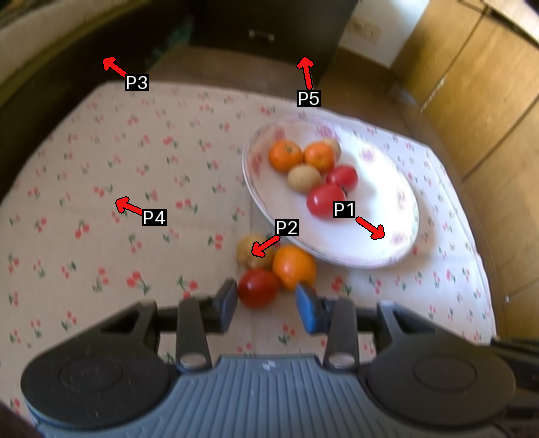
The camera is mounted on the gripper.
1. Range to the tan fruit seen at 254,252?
~0.177 m.
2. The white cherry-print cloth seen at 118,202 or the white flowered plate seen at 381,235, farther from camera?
The white flowered plate.
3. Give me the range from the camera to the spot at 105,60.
~0.297 m.
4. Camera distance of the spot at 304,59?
~0.796 m.
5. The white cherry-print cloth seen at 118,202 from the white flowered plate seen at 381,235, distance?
~0.243 m.
